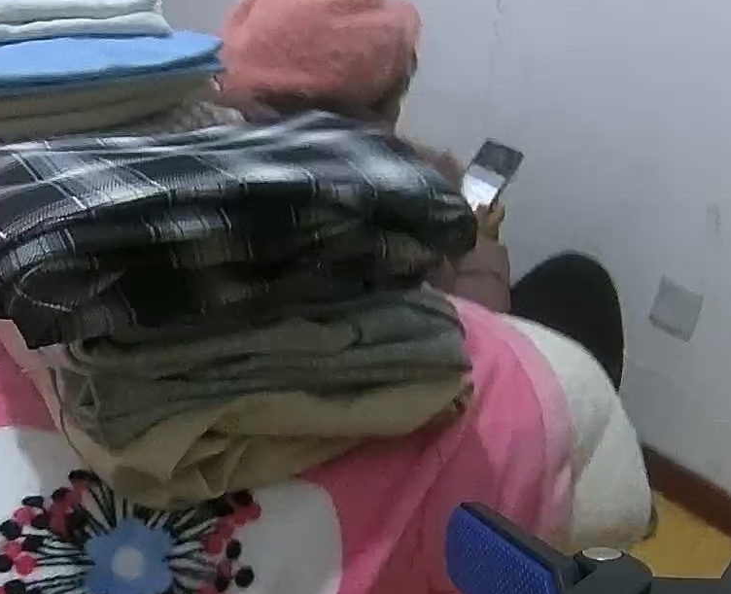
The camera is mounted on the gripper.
**Question:** Estimate how far pixel 397,210 lies from pixel 572,29 in the physical scene.
**Answer:** 98.6 centimeters

**Question:** How far away does pixel 323,174 sit from the point where this was shot?
**Answer:** 30.8 centimeters

**Question:** Estimate, in the real 3D scene, the distance from pixel 323,174 to pixel 414,226.
**Answer:** 5.5 centimeters

**Question:** Distance of pixel 397,210 from camera < 60 centimeters? Yes or no?
**Answer:** yes

**Question:** What's the distance to pixel 572,29 from the camera position?
**Answer:** 114.9 centimeters

**Question:** Kindly provide the distance between pixel 84,319 and pixel 377,351.
**Answer:** 16.6 centimeters

**Question:** please estimate depth for pixel 414,226
**Answer:** 33.9 centimeters

